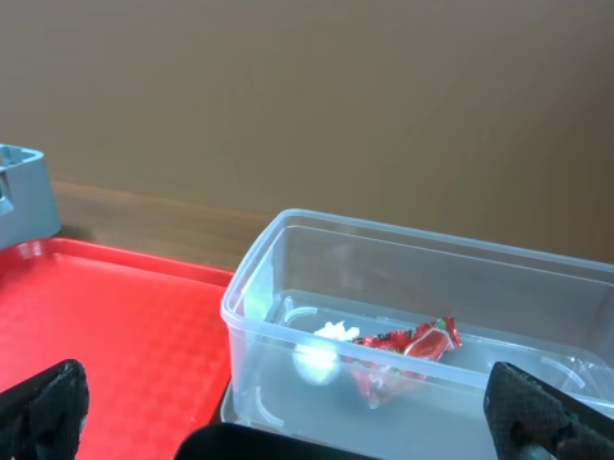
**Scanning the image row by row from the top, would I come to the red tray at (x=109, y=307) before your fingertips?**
Yes.

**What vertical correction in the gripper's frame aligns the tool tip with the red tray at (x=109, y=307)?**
16.4 cm down.

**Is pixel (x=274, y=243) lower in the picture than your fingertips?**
No.

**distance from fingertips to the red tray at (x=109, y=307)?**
About 35.3 cm.

